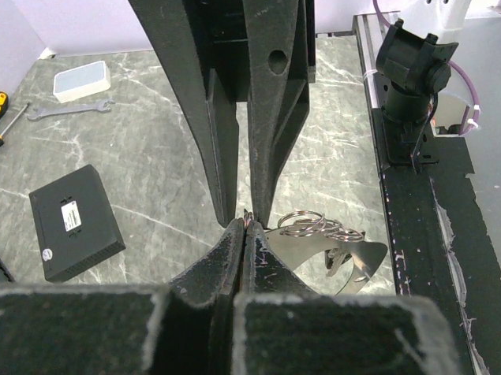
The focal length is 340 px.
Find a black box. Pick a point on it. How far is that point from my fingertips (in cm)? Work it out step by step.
Where the fingertips would meet: at (247, 228), depth ≈ 14.9 cm
Black box: at (80, 239), depth ≈ 45.8 cm
Ahead = object depth - fingertip depth = 45.8 - 14.9 = 30.9 cm
Right of the fingertips ≈ -24.0 cm
Down from the fingertips ≈ 5.2 cm
Straight-line distance = √(ahead² + right² + down²) = √(30.9² + (-24.0)² + 5.2²) = 39.5 cm
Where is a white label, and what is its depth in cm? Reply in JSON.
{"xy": [71, 213], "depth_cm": 48.3}
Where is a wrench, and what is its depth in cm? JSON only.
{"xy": [101, 106], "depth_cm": 63.8}
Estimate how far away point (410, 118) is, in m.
0.500
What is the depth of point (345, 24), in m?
0.719
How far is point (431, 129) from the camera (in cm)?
51.0
